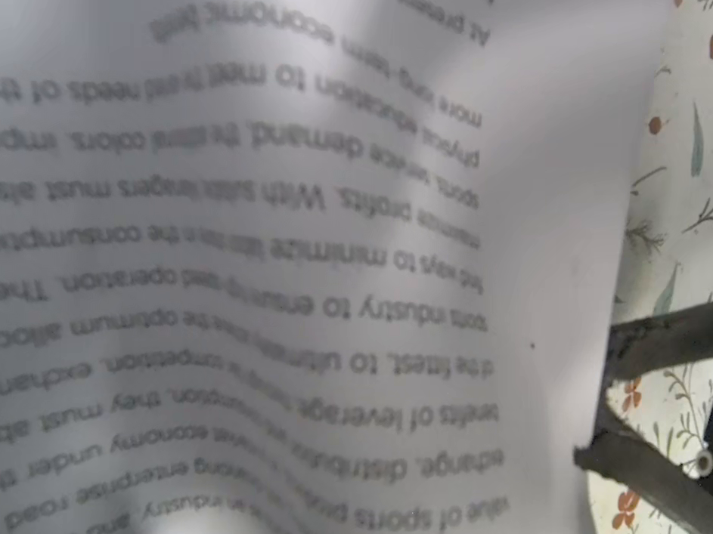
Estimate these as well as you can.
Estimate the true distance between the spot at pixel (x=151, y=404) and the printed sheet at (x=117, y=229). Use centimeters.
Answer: 2.6 cm
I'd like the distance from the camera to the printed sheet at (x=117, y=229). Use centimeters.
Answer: 8.2 cm
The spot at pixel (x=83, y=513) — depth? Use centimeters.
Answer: 8.2 cm
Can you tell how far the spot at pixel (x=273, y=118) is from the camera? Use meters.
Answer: 0.074 m
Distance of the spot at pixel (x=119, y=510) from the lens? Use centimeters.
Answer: 8.5 cm
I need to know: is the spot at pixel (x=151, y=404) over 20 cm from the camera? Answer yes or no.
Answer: no
